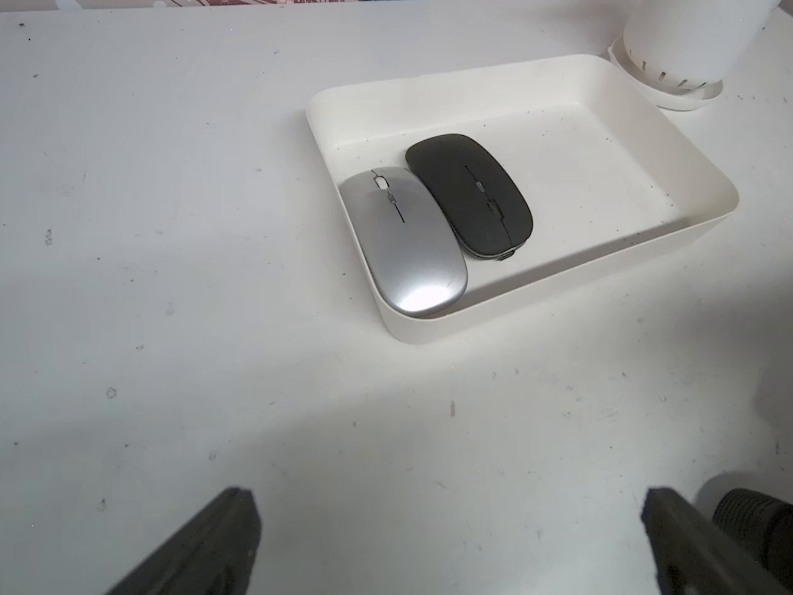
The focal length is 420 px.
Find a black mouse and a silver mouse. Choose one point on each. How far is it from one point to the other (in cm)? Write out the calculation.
Black mouse: pixel (474, 190), depth ≈ 28.4 cm
Silver mouse: pixel (399, 221), depth ≈ 25.7 cm
Difference across the image ≈ 5.2 cm
Depth difference = 28.4 - 25.7 = 2.7 cm
Distance = √(difference across the image² + depth difference²) = √(5.2² + 2.7²) = 5.9 cm
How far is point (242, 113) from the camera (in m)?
0.33
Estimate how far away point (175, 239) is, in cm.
26.1
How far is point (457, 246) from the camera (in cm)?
25.7
